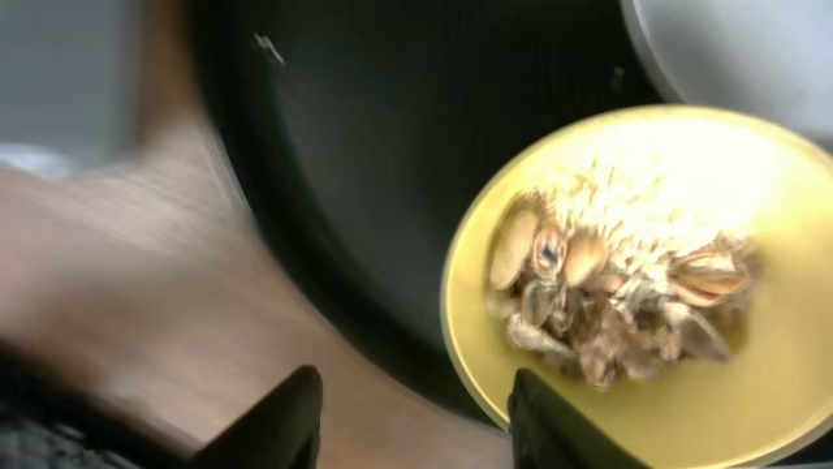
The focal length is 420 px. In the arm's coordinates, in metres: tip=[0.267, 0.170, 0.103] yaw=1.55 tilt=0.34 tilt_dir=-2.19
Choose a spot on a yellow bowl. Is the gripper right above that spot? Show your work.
Yellow bowl: pixel (733, 414)
Where the gripper would land: (458, 297)
Error right in the picture ≈ 0.091 m
Error up in the picture ≈ -0.033 m
Picture right, in the arm's axes = (cos(yaw), sin(yaw)) = (cos(1.55), sin(1.55)) = (0.021, 1.000)
Picture up, in the arm's axes = (-sin(yaw), cos(yaw)) = (-1.000, 0.021)
Move = error right · picture right + error up · picture up = 0.091 · (0.021, 1.000) + (-0.033) · (-1.000, 0.021) = (0.035, 0.090) m
Goal = tip + move = (0.267, 0.170) + (0.035, 0.090) = (0.302, 0.260) m
Length of the move = √(0.035² + 0.090²) = 0.097 m
Lined up (within 0.02 m)? 0.097 ≥ 0.02, so no
